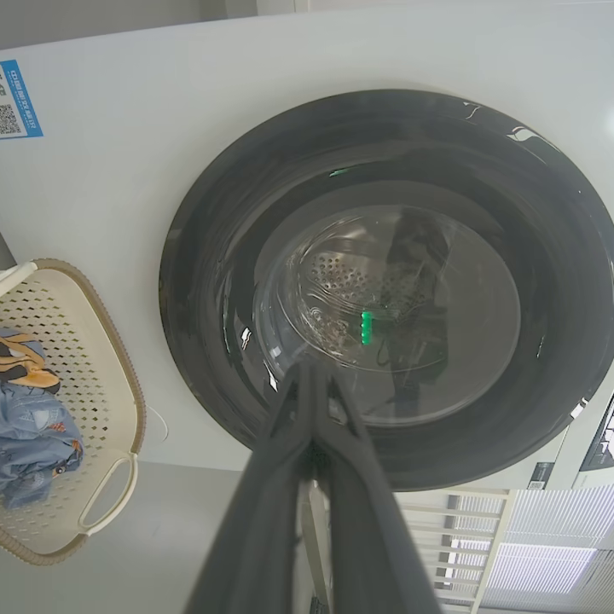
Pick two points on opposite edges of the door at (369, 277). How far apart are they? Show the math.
Real span ≈ 45.1 cm
Edge pixels: (172, 221), (613, 347)
Apparent span = sqrt((613 - 172)^2 + (347 - 221)^2) = 459 px
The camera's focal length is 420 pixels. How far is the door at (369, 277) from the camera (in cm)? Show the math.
Distance from the camera = focal length * real span / apparent span = 420 * 45.1 / 459 = 41.3 cm
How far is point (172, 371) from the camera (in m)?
0.56
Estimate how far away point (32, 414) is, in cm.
40.8
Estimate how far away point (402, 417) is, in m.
0.54
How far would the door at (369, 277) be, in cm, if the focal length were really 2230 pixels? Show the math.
Distance from the camera = focal length * real span / apparent span = 2230 * 45.1 / 459 = 219.1 cm
